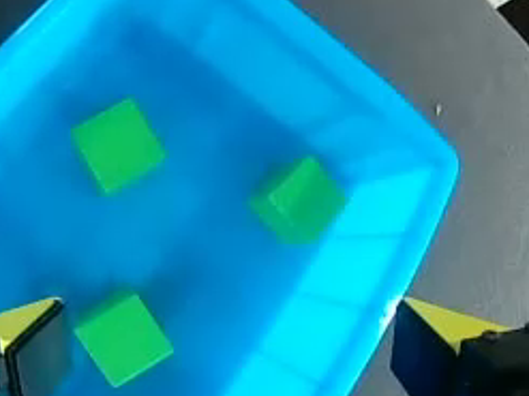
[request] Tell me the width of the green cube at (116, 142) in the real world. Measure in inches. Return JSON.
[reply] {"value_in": 1.1}
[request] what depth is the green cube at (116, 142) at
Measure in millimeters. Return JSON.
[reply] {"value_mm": 173}
